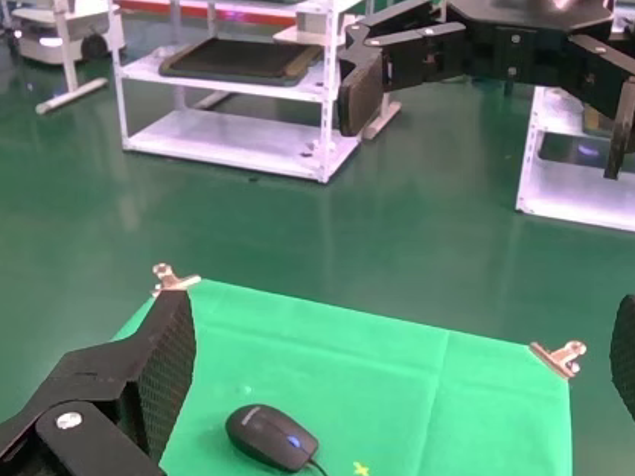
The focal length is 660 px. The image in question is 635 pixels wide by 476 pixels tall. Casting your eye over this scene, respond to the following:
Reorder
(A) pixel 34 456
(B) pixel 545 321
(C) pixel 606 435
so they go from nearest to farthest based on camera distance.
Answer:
1. (A) pixel 34 456
2. (C) pixel 606 435
3. (B) pixel 545 321

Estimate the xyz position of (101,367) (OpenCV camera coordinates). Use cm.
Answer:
(-4.0, 2.4, 12.5)

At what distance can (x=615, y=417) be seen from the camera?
167.4 centimetres

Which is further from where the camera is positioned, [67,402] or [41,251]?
[41,251]

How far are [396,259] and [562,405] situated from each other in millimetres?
1632

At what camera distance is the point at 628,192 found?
2732 mm

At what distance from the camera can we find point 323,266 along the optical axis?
2329 mm

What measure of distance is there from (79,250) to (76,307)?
33.5 centimetres

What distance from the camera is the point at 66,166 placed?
2.906 m

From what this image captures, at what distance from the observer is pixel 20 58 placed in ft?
13.298

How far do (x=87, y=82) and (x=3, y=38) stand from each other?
1020mm

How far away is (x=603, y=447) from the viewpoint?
5.211 feet

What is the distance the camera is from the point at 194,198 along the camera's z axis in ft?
8.873

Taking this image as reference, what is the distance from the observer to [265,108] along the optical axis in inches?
136.63

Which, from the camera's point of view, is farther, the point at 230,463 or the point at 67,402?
the point at 230,463

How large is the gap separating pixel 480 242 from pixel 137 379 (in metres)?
2.432

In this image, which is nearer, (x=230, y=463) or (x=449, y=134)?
(x=230, y=463)

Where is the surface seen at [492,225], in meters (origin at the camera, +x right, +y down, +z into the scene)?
(0.692, -0.046, 2.579)

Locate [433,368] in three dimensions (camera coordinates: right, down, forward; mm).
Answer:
(142, 161, 796)

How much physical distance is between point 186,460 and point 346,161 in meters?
2.417

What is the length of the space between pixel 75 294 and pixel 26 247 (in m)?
0.367

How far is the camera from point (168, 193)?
2.730 m

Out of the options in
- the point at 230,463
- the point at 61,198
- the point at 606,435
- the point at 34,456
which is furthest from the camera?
the point at 61,198
